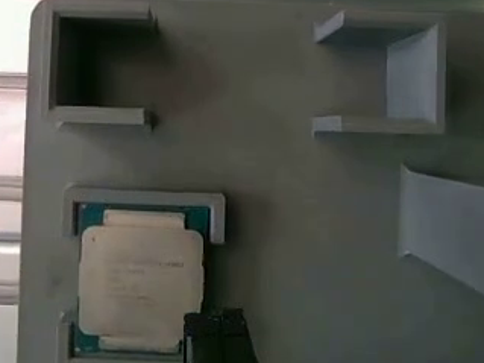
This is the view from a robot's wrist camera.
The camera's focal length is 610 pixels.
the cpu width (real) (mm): 44
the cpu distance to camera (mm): 209
